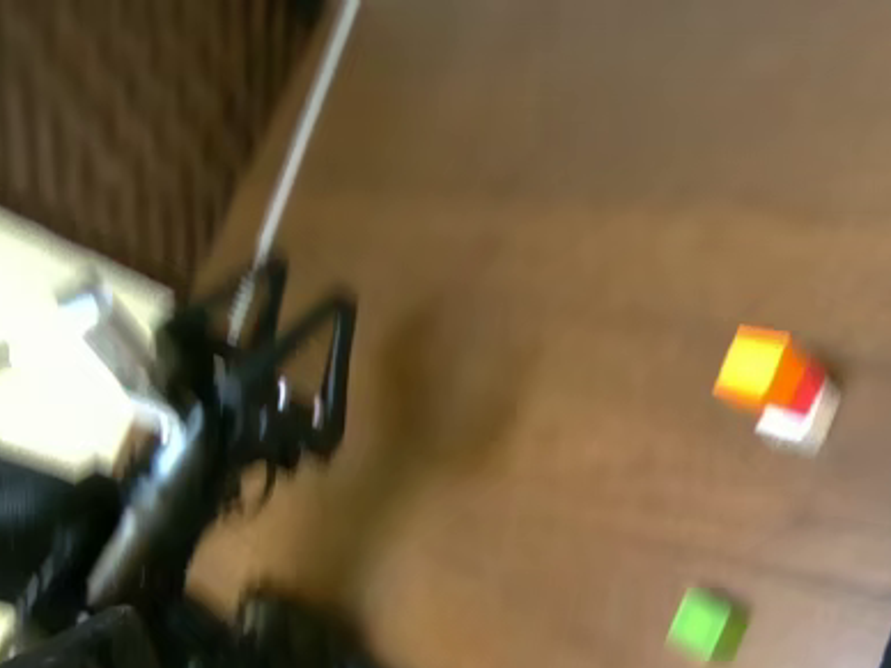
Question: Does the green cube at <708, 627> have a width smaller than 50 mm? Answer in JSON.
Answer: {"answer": true}

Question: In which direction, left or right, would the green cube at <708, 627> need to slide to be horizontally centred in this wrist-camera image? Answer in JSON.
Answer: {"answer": "left"}

